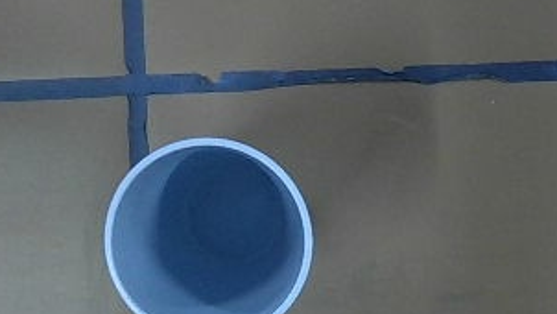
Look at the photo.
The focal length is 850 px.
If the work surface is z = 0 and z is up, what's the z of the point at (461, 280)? 0.000 meters
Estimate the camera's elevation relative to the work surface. 0.419 meters
